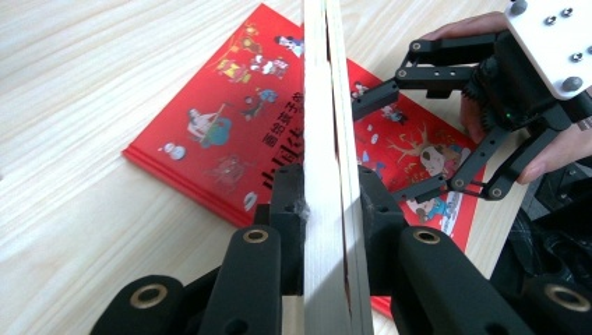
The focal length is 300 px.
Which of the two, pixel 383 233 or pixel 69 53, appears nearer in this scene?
pixel 383 233

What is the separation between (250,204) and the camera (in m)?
0.201

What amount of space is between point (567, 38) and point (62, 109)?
29.5cm

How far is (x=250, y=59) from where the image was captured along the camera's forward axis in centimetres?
24.1

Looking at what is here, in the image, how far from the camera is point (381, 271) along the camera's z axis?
0.256 feet

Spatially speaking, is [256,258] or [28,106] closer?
[256,258]

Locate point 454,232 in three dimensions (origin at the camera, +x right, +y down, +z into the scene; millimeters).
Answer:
(125, 51, 235)

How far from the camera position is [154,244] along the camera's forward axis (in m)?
0.186

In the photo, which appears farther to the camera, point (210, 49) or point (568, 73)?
point (210, 49)

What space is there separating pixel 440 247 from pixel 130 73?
0.235 meters

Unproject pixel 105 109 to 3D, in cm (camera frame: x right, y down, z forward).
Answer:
(-13.1, -4.0, 20.7)

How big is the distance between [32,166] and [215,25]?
0.169 m

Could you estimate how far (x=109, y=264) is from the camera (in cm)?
17.7

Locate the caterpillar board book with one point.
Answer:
[328, 140]

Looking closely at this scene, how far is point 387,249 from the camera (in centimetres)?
7.7

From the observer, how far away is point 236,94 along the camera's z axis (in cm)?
22.6

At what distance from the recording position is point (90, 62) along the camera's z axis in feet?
0.710

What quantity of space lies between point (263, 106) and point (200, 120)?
0.156 feet
